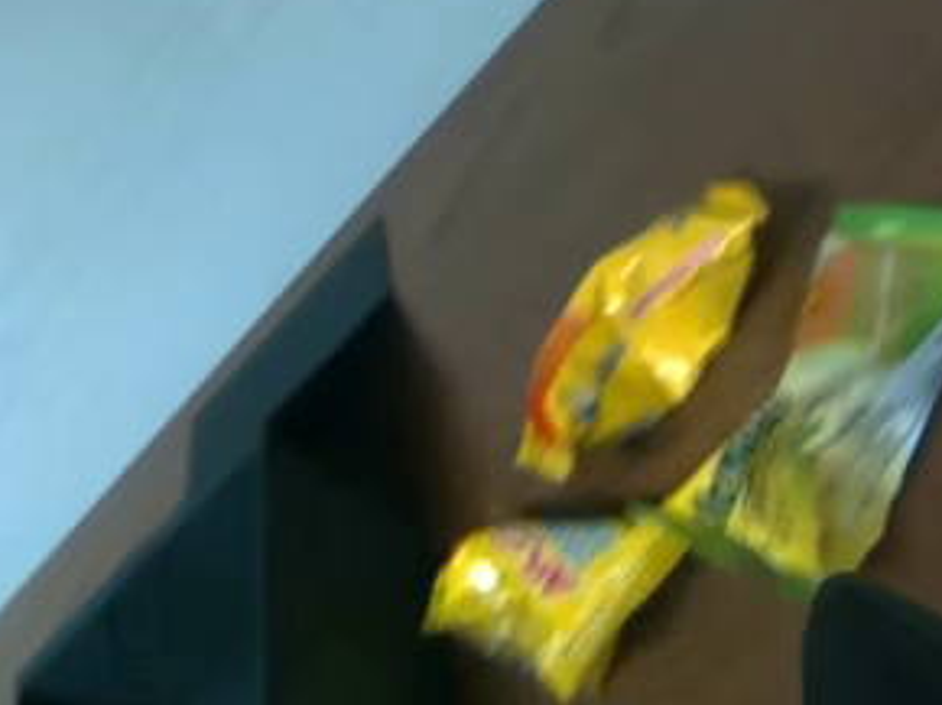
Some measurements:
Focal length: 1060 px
**Question:** Can you confirm whether the yellow packet at pixel (641, 329) is narrower than 10 centimetres?
**Answer:** yep

**Question:** What displacement of the green packet at pixel (777, 508), in camera-frame left/right, up/down and forward/back, would make it coincide with the yellow packet at pixel (641, 329)? Report lengths in centimetres. A rough figure will do.
**Answer:** left by 1 centimetre, up by 4 centimetres, forward by 8 centimetres

